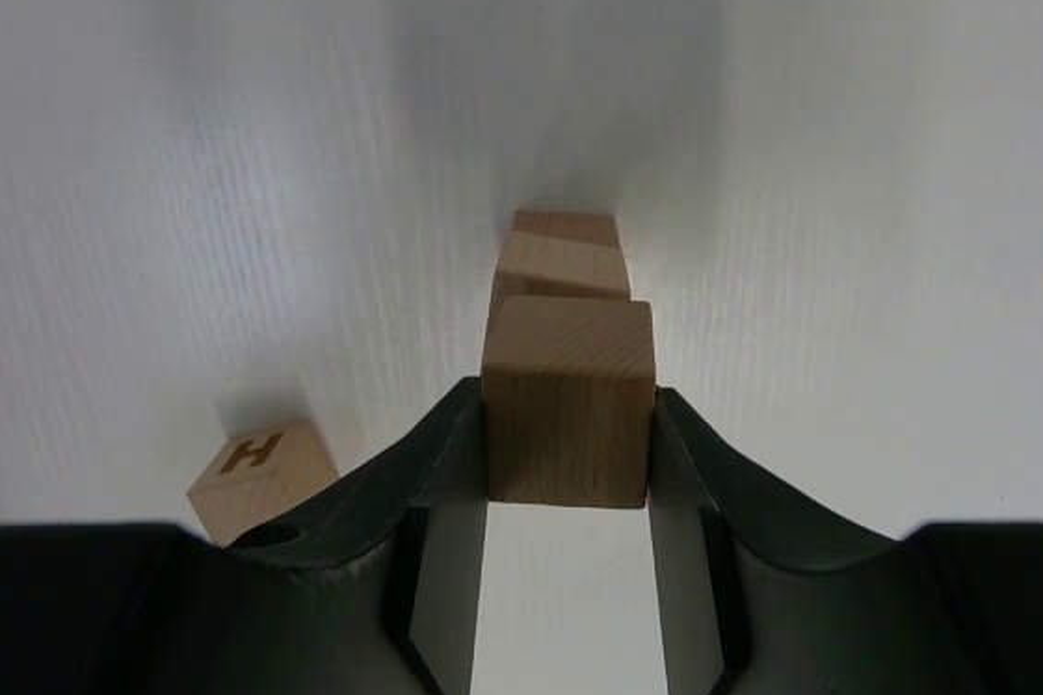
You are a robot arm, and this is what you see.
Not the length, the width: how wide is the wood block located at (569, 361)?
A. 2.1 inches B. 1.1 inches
B.
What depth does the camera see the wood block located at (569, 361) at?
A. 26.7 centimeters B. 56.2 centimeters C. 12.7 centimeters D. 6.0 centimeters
C.
